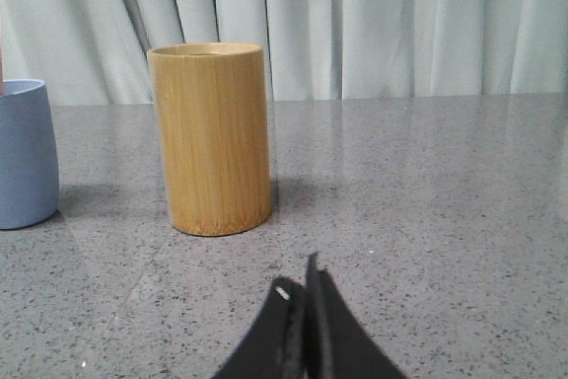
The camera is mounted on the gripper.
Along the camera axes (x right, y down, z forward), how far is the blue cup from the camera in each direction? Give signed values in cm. (-20.2, -1.5, 36.1)
